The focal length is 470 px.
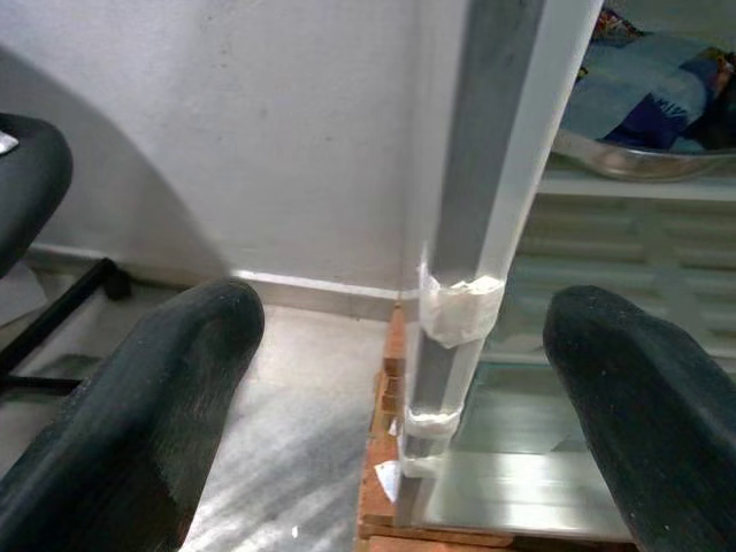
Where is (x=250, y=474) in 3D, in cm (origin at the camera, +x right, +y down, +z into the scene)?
(-19.9, 32.9, 77.3)

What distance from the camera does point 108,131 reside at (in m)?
0.724

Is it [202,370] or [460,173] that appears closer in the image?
[202,370]

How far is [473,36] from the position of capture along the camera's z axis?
0.363 feet

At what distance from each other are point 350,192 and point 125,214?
16.82 inches

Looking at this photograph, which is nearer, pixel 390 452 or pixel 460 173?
pixel 460 173

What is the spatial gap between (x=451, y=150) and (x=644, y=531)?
0.102 metres

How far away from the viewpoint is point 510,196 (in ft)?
0.488

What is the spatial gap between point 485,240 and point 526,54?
65mm

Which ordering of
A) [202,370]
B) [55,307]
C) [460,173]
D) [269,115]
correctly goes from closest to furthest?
[202,370] < [460,173] < [269,115] < [55,307]

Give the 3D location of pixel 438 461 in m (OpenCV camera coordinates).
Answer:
(0.050, 0.136, 0.343)

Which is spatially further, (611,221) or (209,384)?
(611,221)

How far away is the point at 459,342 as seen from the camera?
0.681 ft

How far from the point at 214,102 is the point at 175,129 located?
8.9cm

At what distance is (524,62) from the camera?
0.114m

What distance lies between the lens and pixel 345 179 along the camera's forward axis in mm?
722

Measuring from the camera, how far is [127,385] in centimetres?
6.1

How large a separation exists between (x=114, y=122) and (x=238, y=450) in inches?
22.20

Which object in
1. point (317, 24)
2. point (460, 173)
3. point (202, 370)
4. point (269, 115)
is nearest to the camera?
point (202, 370)

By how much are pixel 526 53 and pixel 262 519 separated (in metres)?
0.786

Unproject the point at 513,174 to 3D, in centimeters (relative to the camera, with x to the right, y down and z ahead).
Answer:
(4.4, -3.1, 14.2)

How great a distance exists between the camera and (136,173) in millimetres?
777

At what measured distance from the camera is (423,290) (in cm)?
18.8
